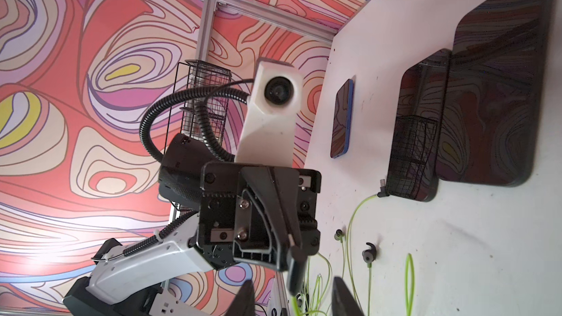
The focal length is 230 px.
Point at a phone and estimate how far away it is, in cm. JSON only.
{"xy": [344, 95], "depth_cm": 48.4}
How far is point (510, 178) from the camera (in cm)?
16.0
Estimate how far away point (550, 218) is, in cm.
13.9
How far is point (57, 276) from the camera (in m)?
0.702
